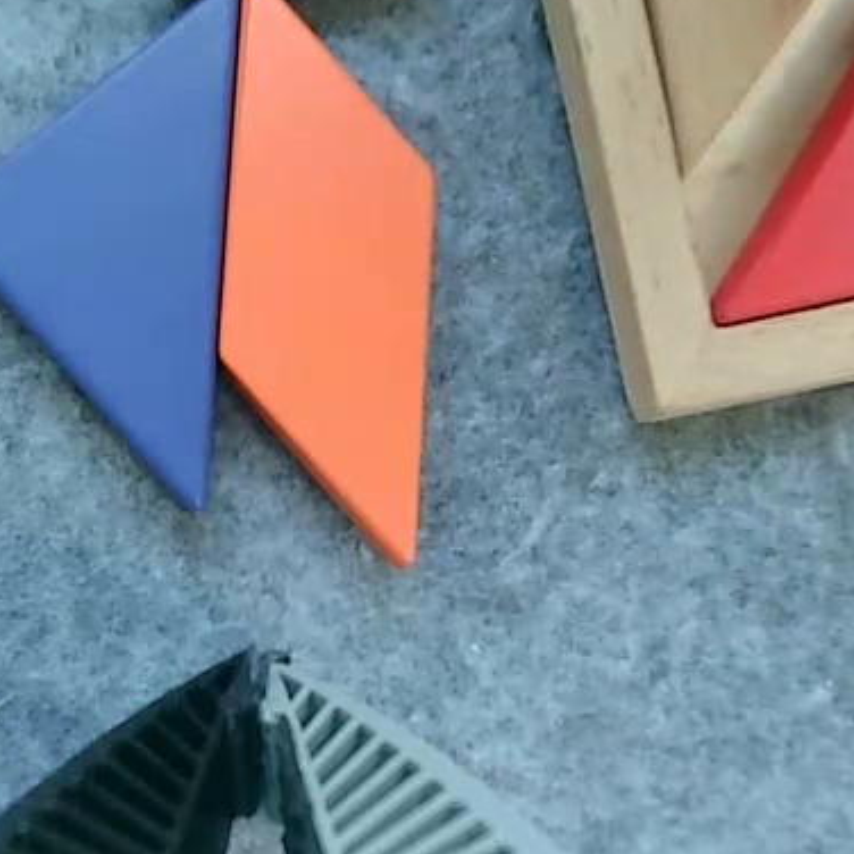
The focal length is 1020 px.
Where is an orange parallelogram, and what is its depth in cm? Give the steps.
Location: (330, 269)
Opposite edges: (222, 268), (433, 280)
Size in the image = sqrt((433 - 222)^2 + (280 - 268)^2) = 211 px
Real size: about 2.5 cm
Distance = focal length * real size / size in the image = 1020 * 2.5 / 211 = 12.1 cm
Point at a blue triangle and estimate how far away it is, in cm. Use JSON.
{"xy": [119, 235], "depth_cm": 12.0}
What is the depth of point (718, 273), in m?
0.126
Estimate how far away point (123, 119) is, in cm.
12.0
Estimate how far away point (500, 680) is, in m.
0.131
